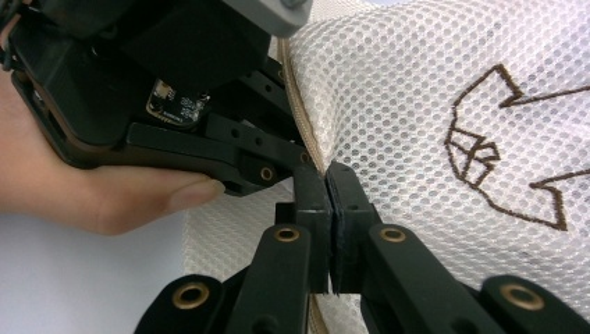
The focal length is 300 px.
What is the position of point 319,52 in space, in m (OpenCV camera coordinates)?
(0.011, -0.050, 0.131)

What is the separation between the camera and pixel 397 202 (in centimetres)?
13.9

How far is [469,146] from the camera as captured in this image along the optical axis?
143mm

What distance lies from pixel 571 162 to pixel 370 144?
9.2 centimetres

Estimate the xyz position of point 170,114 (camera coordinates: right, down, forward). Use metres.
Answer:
(-0.032, -0.014, 0.078)

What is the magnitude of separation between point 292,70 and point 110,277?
132 mm

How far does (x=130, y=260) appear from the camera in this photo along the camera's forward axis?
150 mm

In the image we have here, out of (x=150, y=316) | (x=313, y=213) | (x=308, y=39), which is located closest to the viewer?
(x=150, y=316)

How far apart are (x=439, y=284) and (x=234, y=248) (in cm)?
10.8

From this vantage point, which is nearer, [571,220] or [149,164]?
[149,164]

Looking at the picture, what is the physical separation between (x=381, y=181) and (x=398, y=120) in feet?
0.096

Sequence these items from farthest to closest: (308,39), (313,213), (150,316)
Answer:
(308,39), (313,213), (150,316)

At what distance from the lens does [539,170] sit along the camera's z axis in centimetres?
14.0

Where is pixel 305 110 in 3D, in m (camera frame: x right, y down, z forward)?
(0.005, -0.024, 0.129)

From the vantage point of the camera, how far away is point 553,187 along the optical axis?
0.138 m

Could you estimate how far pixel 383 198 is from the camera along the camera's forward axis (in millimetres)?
139

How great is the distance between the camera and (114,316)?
140mm

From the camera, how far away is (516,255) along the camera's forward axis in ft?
0.442

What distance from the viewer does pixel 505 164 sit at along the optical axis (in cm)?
14.3

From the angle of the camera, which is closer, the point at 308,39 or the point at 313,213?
the point at 313,213

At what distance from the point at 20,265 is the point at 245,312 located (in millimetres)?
150
